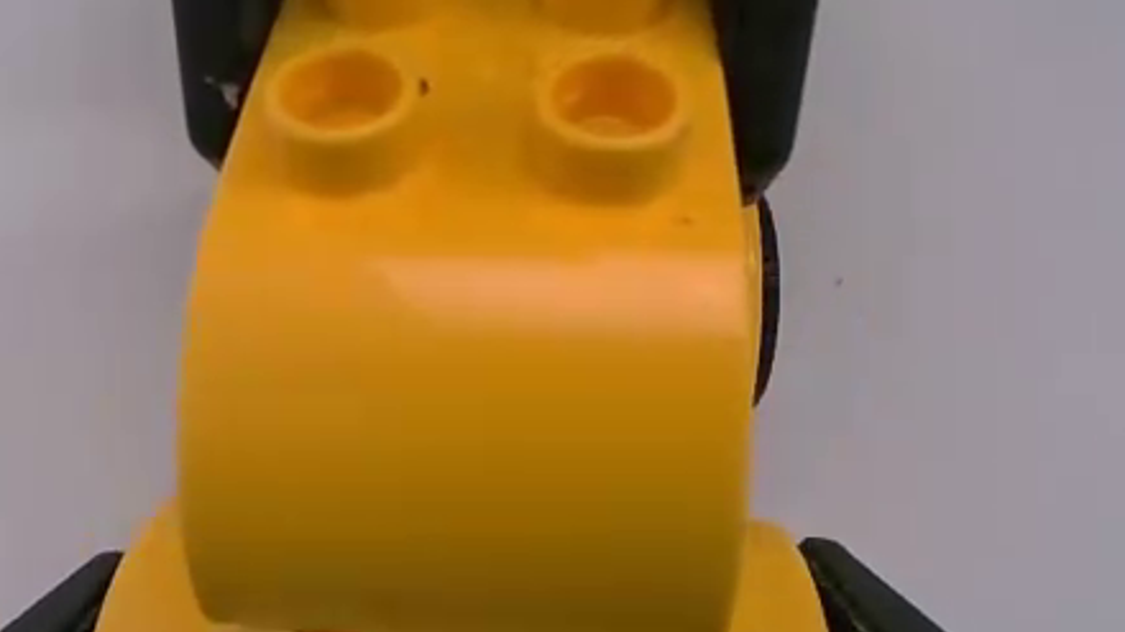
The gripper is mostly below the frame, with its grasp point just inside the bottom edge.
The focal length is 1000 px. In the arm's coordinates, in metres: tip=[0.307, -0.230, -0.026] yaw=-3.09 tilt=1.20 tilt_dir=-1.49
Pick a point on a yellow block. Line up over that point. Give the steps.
Yellow block: at (469, 372)
Where the gripper would land: (469, 602)
Gap right in the image ≈ 0.004 m
Gap up in the image ≈ -0.004 m
Image right, in the arm's axes = (cos(yaw), sin(yaw)) = (cos(-3.09), sin(-3.09)) = (-0.999, -0.052)
Image up, in the arm's axes = (-sin(yaw), cos(yaw)) = (0.052, -0.999)
Move = gap right * image right + gap up * image up = 0.004 * (-0.999, -0.052) + (-0.004) * (0.052, -0.999) = (-0.004, 0.004) m
Goal = tip + move = (0.307, -0.230) + (-0.004, 0.004) = (0.303, -0.226) m
Distance to move = sqrt((-0.004)^2 + 0.004^2) = 0.006 m
Lined up before moving (within 0.02 m)? 0.006 < 0.02, so yes
